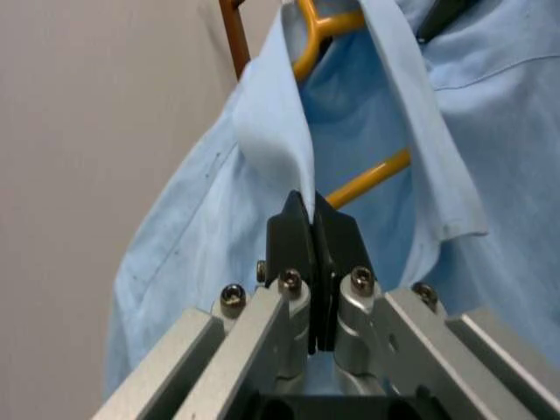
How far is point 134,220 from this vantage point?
59.9 centimetres

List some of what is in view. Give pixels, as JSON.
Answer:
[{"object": "orange hanger bar", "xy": [372, 178]}, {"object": "blue cloth", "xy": [276, 140]}]
